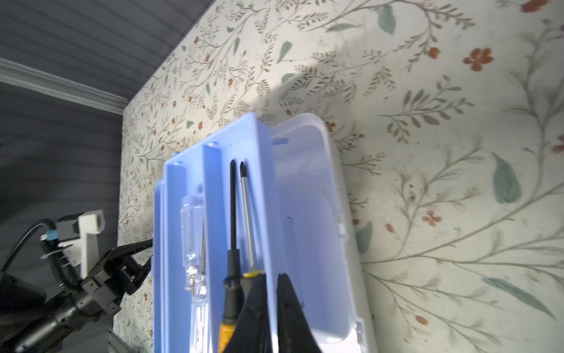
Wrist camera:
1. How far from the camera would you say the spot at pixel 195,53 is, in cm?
Approx. 44.6 centimetres.
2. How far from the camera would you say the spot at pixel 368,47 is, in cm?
Approx. 21.1 centimetres.
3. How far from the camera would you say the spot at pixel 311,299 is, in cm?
Approx. 21.0 centimetres.
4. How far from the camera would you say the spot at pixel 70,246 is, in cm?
Approx. 29.0 centimetres.
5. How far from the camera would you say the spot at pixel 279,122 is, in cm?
Approx. 27.8 centimetres.
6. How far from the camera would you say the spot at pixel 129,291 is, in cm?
Approx. 31.3 centimetres.
